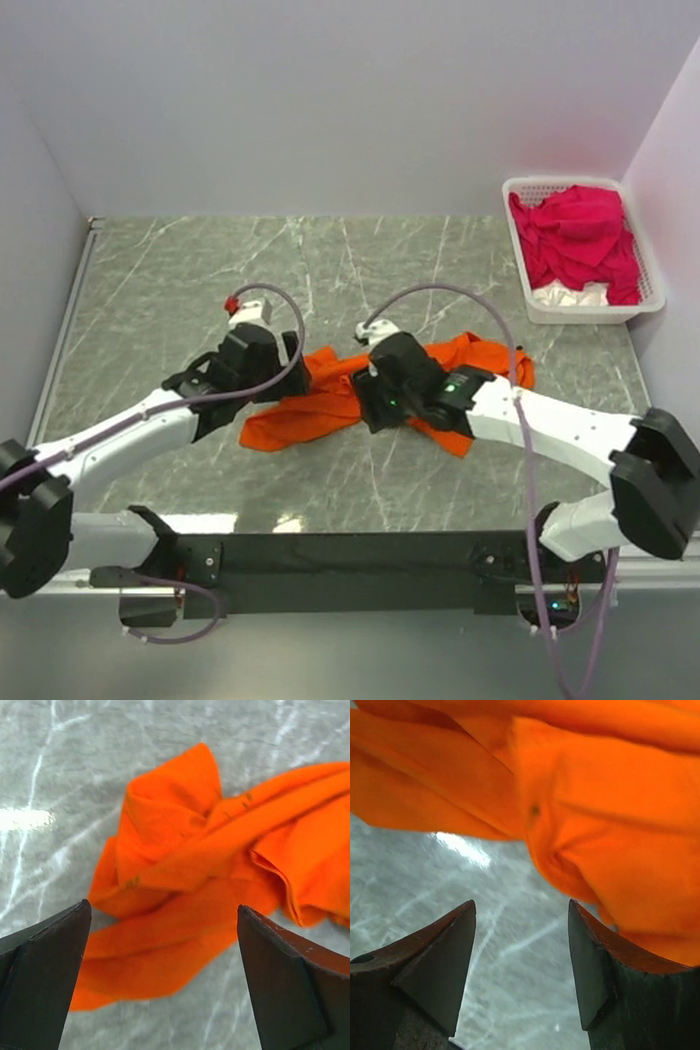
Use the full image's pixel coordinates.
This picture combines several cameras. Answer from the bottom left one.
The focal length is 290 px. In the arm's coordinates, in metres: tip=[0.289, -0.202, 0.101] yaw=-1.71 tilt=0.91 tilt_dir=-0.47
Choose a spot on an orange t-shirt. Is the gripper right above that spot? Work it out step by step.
Orange t-shirt: pixel (233, 860)
Going straight down, the gripper lands at: (139, 900)
Gap right in the picture ~ 0.080 m
Gap up in the picture ~ 0.028 m
Picture right, in the arm's axes = (cos(yaw), sin(yaw)) = (cos(-1.71), sin(-1.71)) = (-0.139, -0.990)
Picture up, in the arm's axes = (-sin(yaw), cos(yaw)) = (0.990, -0.139)
Move = gap right * picture right + gap up * picture up = 0.080 * (-0.139, -0.990) + 0.028 * (0.990, -0.139) = (0.017, -0.083) m
New position = tip + move = (0.289, -0.202) + (0.017, -0.083) = (0.306, -0.285) m
Length of the move = sqrt(0.017**2 + (-0.083)**2) = 0.085 m
Lined up (within 0.02 m)? 0.085 >= 0.02, so no
